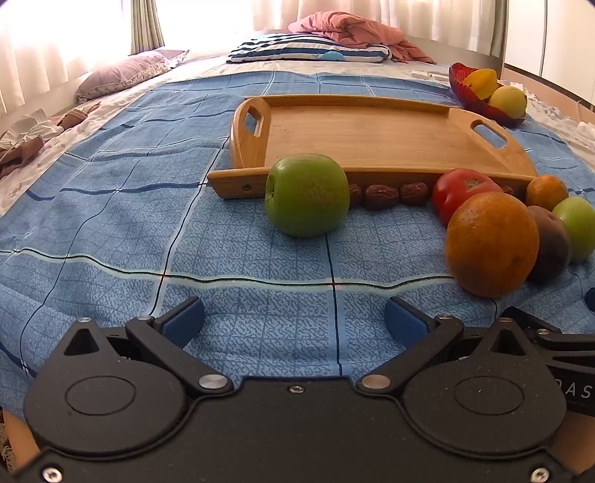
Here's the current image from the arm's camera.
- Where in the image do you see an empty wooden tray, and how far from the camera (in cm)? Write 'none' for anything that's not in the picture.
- column 372, row 137, 31.1 cm
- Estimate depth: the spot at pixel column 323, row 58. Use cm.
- 96.4 cm
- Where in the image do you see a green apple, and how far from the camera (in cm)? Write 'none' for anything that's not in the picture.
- column 306, row 195, 16.7 cm
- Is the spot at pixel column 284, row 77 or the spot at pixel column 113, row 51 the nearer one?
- The spot at pixel column 284, row 77
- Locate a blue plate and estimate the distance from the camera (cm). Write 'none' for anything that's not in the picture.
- none
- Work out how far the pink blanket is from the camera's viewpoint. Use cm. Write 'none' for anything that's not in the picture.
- 92.5 cm
